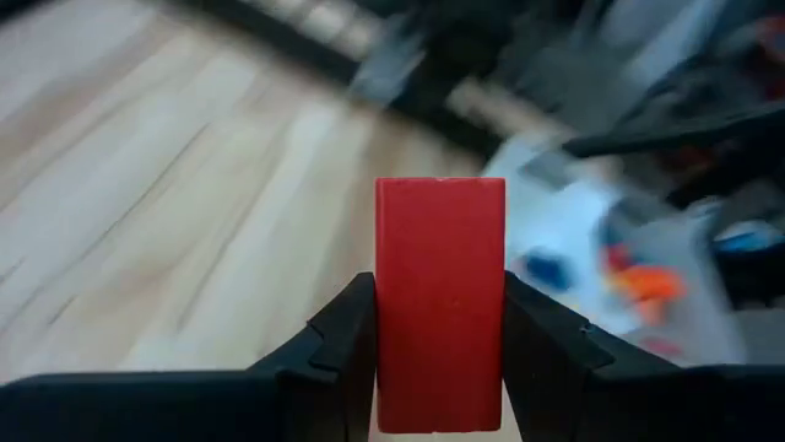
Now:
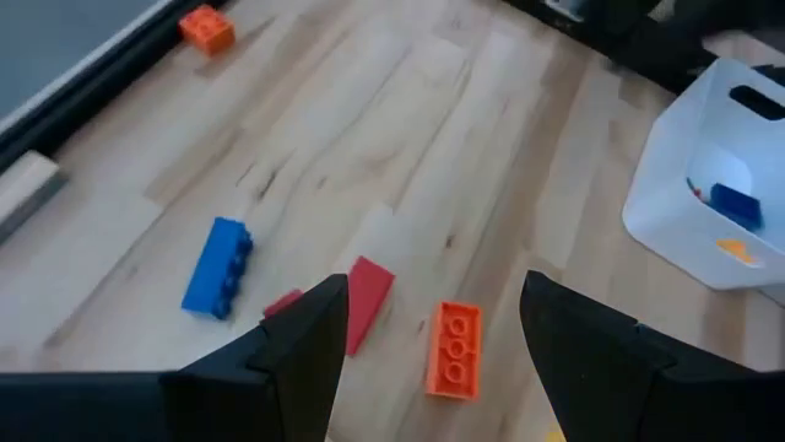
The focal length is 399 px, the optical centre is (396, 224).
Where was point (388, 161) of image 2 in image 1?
[171, 267]
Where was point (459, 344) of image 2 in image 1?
out of view
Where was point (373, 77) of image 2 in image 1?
[152, 164]
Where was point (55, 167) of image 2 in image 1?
out of view
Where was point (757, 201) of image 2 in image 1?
[558, 265]
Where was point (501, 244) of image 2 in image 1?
hidden
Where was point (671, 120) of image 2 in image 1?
hidden
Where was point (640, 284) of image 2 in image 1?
hidden
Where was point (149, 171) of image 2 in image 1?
out of view
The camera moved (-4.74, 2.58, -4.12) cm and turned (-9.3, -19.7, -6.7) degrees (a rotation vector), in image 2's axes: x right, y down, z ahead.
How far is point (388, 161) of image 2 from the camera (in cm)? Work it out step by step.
Same point in image 1: (171, 267)
Lens distortion: small
With the camera's turn undone = (171, 267) rotated by (9.3, 19.7, 6.7) degrees = (328, 184)
Parallax in x = 328 - 388 = -60 px
Pixels from centre = 328 - 396 = -68 px
Depth = (focal length * move right - pixels from centre * move ahead) / parallax = (399 * (-4.74) - (-68) * (-4.12)) / (-60) = (-1891.26 - 280.16) / (-60) = -2171.42 / (-60) = 36.2 cm
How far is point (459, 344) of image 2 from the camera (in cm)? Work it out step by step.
Same point in image 1: out of view, so can't triangulate
Depth by eye: about 28.6 cm
